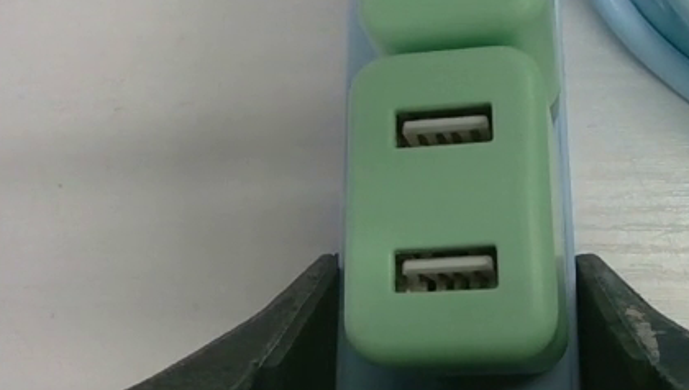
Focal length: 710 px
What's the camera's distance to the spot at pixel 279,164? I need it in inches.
Its depth is about 6.9 inches.
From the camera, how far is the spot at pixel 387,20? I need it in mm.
Roughly 94 millimetres from the viewpoint.
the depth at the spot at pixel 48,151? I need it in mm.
197 millimetres or so.
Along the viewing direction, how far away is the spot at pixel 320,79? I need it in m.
About 0.178 metres from the camera.
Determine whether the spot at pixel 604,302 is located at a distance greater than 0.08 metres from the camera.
yes
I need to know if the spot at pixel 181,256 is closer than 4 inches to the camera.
no
